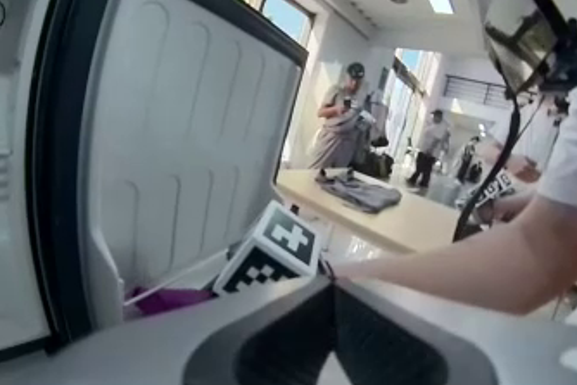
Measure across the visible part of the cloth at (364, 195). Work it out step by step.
Real size ~ 40.7 cm
Edge pixels: (316, 179), (393, 205)
Apparent size = sqrt((393 - 316)**2 + (205 - 179)**2) = 81 px
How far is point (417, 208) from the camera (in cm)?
125.4
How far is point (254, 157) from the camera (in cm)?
37.4
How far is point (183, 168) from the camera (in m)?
0.252
